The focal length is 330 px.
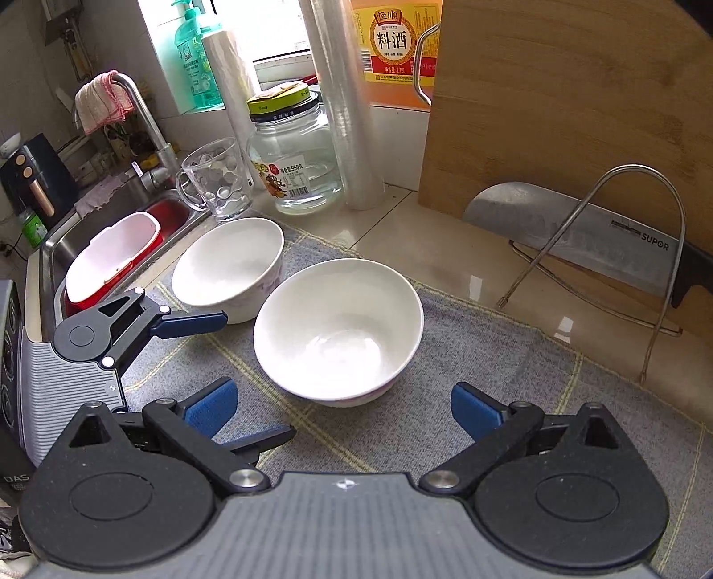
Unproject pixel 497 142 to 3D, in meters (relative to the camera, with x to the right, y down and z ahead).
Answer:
(0.111, -0.120, 0.203)

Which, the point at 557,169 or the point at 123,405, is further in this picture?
the point at 557,169

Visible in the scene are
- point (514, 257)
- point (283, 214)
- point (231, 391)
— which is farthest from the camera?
point (283, 214)

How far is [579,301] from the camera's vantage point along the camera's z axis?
0.241 meters

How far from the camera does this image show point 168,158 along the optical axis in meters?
0.525

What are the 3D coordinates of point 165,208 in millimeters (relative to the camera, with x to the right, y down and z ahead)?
(-331, -180, 532)

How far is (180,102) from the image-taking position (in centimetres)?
59.8

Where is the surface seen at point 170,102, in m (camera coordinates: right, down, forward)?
(-0.418, -0.488, 0.607)

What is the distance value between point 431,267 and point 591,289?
0.520ft

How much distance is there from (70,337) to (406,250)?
0.293 m

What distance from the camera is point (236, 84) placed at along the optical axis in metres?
0.344

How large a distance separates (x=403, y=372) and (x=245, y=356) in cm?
12.8

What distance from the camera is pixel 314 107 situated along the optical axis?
327mm

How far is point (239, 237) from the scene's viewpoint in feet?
1.039

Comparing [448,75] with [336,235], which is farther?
[336,235]

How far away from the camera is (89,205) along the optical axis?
722 millimetres

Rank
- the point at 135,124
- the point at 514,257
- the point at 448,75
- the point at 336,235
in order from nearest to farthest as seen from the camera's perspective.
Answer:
1. the point at 448,75
2. the point at 514,257
3. the point at 336,235
4. the point at 135,124

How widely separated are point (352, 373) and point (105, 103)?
0.638 metres

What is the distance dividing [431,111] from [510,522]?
0.271m

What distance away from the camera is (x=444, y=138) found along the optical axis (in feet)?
0.757

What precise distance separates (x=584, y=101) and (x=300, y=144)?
28.3 cm

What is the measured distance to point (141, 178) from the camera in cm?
51.9
